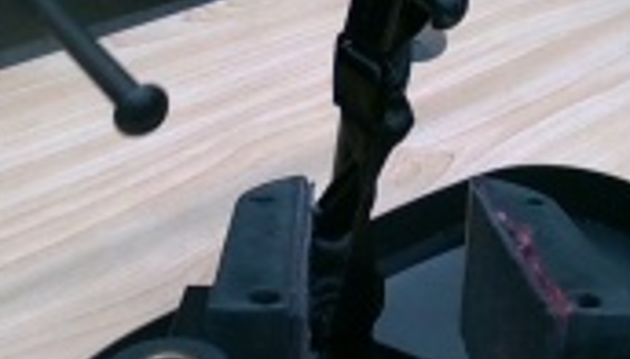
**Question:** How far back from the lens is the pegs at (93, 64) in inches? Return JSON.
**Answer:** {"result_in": 5}

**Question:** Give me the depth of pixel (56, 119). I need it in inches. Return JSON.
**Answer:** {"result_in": 15}

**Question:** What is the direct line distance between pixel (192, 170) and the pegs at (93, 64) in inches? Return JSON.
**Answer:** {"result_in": 10}

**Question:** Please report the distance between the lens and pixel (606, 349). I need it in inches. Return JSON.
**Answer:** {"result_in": 3}

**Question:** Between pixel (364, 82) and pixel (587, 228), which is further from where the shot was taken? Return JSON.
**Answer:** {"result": "pixel (587, 228)"}

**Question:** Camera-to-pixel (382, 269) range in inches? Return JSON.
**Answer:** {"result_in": 13}

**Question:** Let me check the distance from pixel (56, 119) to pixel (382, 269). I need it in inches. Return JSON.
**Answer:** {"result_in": 7}

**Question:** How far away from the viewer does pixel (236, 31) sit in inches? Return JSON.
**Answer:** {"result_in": 18}

